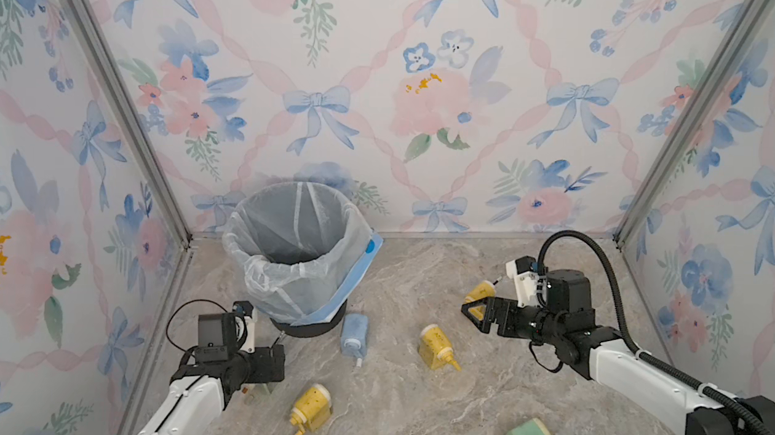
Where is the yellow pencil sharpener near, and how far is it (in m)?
(312, 411), 0.848 m
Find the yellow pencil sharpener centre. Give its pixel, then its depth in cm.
(435, 348), 93.2 cm
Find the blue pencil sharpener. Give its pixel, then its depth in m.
(355, 327), 0.959 m
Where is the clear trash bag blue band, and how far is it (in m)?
(307, 246), 1.031 m
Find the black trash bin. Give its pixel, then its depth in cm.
(299, 332), 103.4 cm
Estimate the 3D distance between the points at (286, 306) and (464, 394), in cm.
40.6
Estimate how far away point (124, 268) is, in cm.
99.3
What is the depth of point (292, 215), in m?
1.00
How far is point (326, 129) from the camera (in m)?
1.03
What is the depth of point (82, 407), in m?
0.85
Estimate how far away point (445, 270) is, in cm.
116.2
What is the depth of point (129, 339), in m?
1.02
